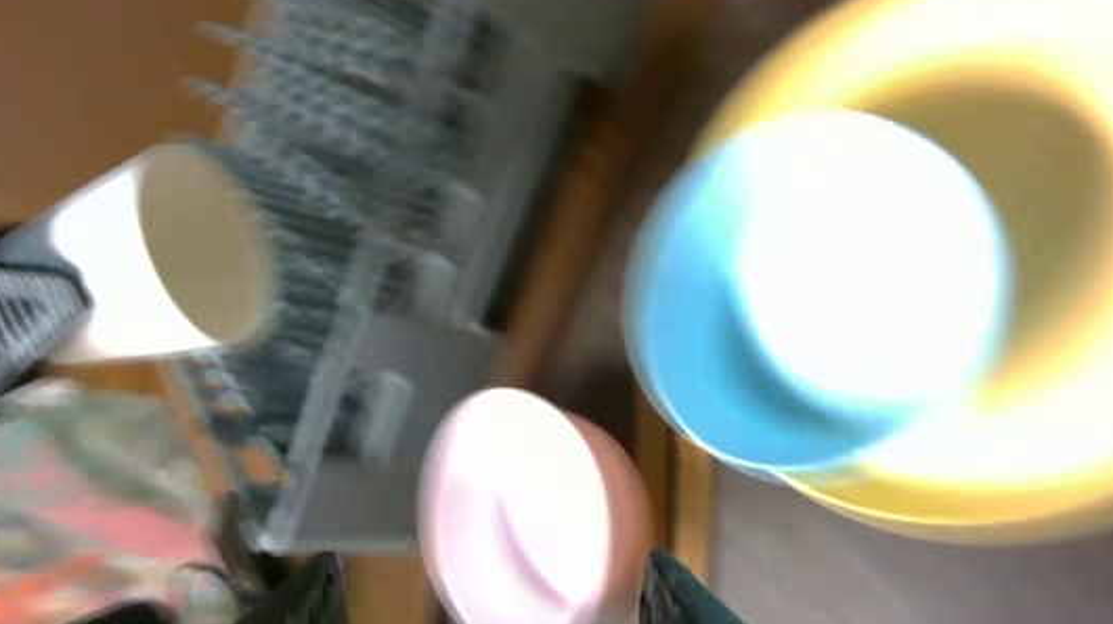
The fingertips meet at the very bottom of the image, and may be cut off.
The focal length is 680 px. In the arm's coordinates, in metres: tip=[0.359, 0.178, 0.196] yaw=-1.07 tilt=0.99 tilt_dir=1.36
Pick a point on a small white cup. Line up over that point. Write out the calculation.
Small white cup: at (158, 235)
Spot straight below the gripper: (928, 531)
Error right in the picture ≈ -0.162 m
Error up in the picture ≈ 0.096 m
Picture right, in the arm's axes = (cos(yaw), sin(yaw)) = (cos(-1.07), sin(-1.07)) = (0.480, -0.877)
Picture up, in the arm's axes = (-sin(yaw), cos(yaw)) = (0.877, 0.480)
Move = error right × picture right + error up × picture up = -0.162 × (0.480, -0.877) + 0.096 × (0.877, 0.480) = (0.006, 0.188) m
New position = tip + move = (0.359, 0.178) + (0.006, 0.188) = (0.365, 0.366) m
Length of the move = √(0.006² + 0.188²) = 0.188 m
Lined up already (within 0.02 m)? 0.188 ≥ 0.02, so no
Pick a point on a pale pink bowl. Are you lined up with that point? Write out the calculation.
Pale pink bowl: at (535, 507)
Spot straight below the gripper: (928, 531)
Error right in the picture ≈ -0.184 m
Error up in the picture ≈ -0.002 m
Picture right, in the arm's axes = (cos(yaw), sin(yaw)) = (cos(-1.07), sin(-1.07)) = (0.480, -0.877)
Picture up, in the arm's axes = (-sin(yaw), cos(yaw)) = (0.877, 0.480)
Move = error right × picture right + error up × picture up = -0.184 × (0.480, -0.877) + (-0.002) × (0.877, 0.480) = (-0.090, 0.160) m
New position = tip + move = (0.359, 0.178) + (-0.090, 0.160) = (0.269, 0.338) m
Length of the move = √((-0.090)² + 0.160²) = 0.184 m
Lined up (within 0.02 m)? 0.184 ≥ 0.02, so no
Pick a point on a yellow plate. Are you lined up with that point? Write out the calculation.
Yellow plate: at (1009, 70)
Spot straight below the gripper: (928, 531)
Error right in the picture ≈ 0.032 m
Error up in the picture ≈ 0.148 m
Picture right, in the arm's axes = (cos(yaw), sin(yaw)) = (cos(-1.07), sin(-1.07)) = (0.480, -0.877)
Picture up, in the arm's axes = (-sin(yaw), cos(yaw)) = (0.877, 0.480)
Move = error right × picture right + error up × picture up = 0.032 × (0.480, -0.877) + 0.148 × (0.877, 0.480) = (0.145, 0.043) m
New position = tip + move = (0.359, 0.178) + (0.145, 0.043) = (0.504, 0.221) m
Length of the move = √(0.145² + 0.043²) = 0.151 m
Lined up (within 0.02 m)? 0.151 ≥ 0.02, so no
